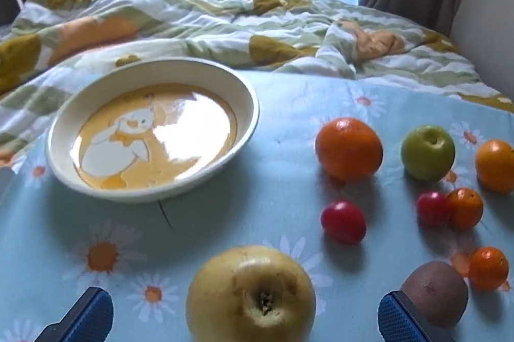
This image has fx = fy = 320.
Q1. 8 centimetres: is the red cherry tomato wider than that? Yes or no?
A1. no

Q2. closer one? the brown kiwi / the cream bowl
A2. The nearer one is the brown kiwi.

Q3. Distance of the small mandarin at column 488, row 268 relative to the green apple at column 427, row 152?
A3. Approximately 11.0 centimetres.

